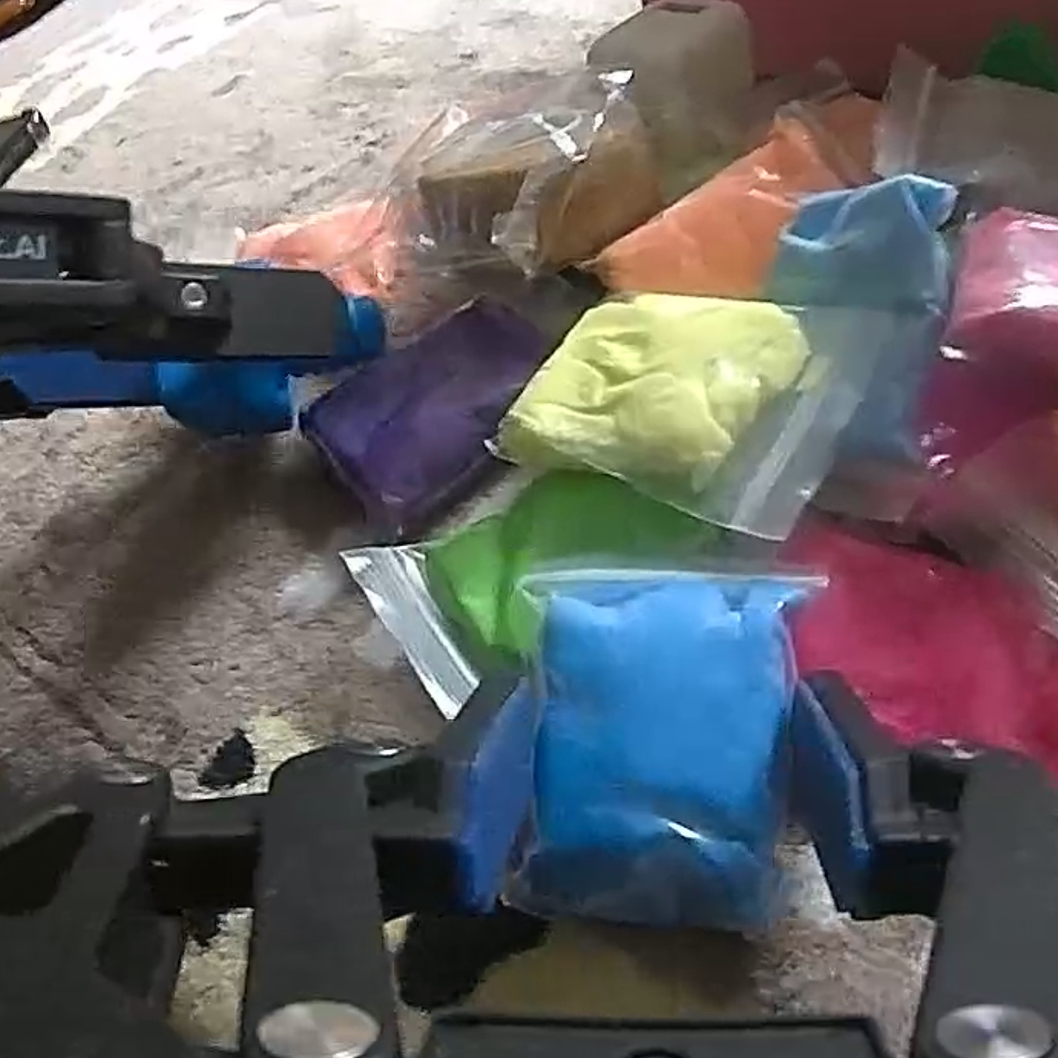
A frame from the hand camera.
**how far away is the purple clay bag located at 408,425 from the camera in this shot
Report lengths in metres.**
0.223

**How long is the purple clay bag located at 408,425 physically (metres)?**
0.051

